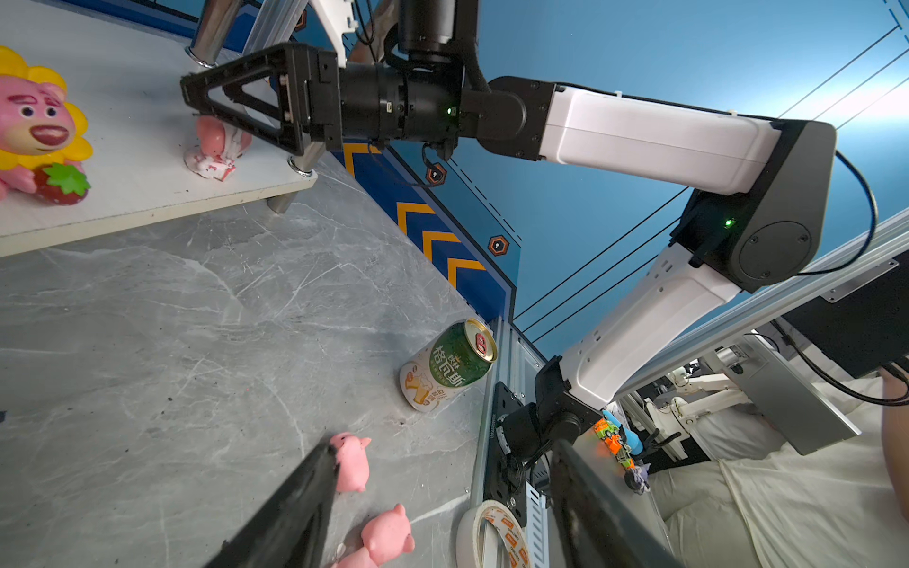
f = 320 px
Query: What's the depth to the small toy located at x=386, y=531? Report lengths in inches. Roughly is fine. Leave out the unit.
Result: 10
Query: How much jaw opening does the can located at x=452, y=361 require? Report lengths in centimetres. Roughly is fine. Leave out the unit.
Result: 6
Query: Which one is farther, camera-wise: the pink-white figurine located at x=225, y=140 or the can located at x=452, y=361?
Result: can
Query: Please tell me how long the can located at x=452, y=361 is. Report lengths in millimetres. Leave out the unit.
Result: 123
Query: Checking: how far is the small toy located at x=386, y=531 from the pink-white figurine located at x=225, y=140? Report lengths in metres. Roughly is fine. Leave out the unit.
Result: 0.32
